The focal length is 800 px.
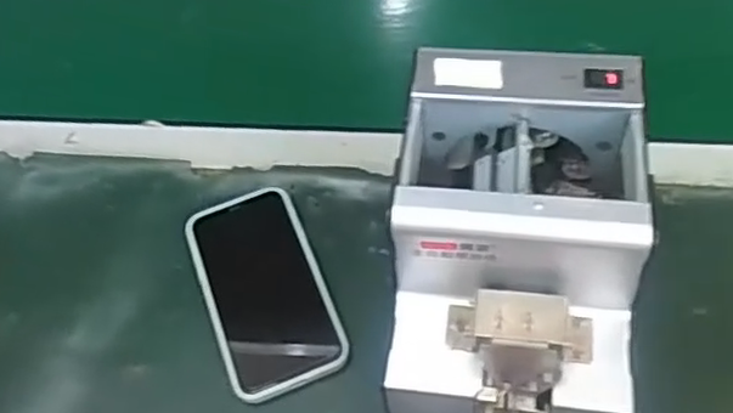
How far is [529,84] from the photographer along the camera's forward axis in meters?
0.428

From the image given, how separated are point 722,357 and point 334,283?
0.795 ft

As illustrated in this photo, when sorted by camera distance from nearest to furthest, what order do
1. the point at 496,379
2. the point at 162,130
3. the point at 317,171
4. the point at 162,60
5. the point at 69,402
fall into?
the point at 496,379
the point at 69,402
the point at 317,171
the point at 162,130
the point at 162,60

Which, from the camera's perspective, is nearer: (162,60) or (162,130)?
(162,130)

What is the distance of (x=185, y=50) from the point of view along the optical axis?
1392mm

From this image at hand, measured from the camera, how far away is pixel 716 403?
0.471 m

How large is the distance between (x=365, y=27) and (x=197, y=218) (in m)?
0.944

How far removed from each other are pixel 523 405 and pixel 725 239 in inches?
8.20

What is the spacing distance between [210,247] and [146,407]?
115mm

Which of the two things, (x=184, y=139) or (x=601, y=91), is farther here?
(x=184, y=139)

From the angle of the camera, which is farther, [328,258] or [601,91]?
[328,258]

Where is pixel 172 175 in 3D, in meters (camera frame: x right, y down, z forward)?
(-0.146, -0.024, 0.599)

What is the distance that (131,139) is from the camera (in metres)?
0.640

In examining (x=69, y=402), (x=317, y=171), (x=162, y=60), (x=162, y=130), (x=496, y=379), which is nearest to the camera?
(x=496, y=379)

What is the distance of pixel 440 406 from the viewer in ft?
1.465

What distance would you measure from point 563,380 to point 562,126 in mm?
135

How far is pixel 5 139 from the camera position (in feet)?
2.074

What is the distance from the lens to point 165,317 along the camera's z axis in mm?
529

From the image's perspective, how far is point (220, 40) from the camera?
137.7 centimetres

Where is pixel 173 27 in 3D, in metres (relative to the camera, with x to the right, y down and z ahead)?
(-0.330, -0.306, 1.350)

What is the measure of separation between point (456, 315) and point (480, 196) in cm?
7.3

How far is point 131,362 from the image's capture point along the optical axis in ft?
1.693

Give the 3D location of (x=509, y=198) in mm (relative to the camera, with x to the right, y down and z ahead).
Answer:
(70, -4, 391)
